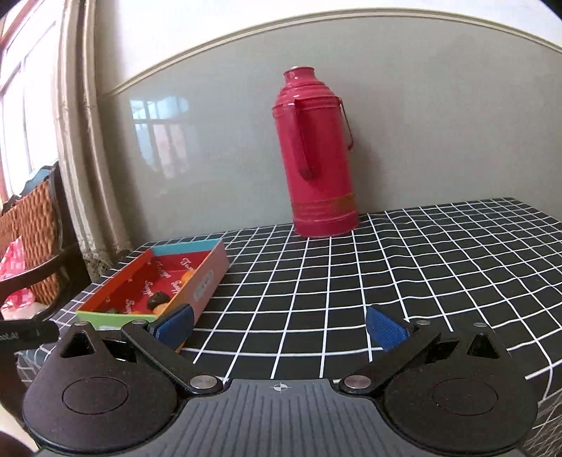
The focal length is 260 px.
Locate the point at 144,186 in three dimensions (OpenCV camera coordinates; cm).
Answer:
(-43.4, -18.3, 74.7)

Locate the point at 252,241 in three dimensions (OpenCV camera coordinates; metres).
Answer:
(-0.063, -0.004, 0.602)

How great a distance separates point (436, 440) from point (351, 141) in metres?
0.63

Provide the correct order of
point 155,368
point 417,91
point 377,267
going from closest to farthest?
point 155,368, point 377,267, point 417,91

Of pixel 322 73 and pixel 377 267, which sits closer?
pixel 377 267

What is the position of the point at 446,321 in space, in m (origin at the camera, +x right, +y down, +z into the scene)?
(0.181, 0.086, 0.236)

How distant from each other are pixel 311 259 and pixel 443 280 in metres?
0.23

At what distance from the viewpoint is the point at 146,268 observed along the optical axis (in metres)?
0.47

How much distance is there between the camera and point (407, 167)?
0.59 m

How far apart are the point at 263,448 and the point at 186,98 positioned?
30.99 inches

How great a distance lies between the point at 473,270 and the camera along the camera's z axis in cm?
30.5

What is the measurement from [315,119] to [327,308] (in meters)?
0.35

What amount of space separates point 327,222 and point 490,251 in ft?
1.07

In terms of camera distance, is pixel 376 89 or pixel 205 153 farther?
pixel 205 153

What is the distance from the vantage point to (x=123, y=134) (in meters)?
0.70

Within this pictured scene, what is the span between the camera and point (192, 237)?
0.72 m

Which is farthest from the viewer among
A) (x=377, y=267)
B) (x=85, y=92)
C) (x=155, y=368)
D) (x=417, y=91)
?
(x=85, y=92)

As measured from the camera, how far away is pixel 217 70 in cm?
58.9

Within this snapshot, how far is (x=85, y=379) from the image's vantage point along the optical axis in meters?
0.05

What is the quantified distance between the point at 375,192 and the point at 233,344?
0.52 metres

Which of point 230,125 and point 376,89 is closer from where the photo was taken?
point 376,89

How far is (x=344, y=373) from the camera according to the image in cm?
21.5

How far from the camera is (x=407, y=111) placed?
1.776ft
